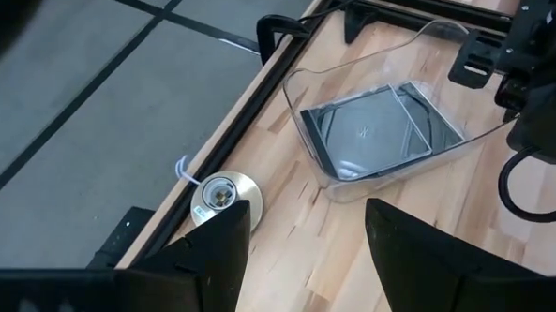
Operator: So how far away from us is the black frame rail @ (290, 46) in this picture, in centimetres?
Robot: 54.3 centimetres.
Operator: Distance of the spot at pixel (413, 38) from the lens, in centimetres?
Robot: 53.2 centimetres.
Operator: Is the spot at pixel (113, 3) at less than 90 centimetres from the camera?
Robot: No.
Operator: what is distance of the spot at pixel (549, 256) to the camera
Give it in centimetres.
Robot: 35.3 centimetres.
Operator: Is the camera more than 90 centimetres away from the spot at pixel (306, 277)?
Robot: No.
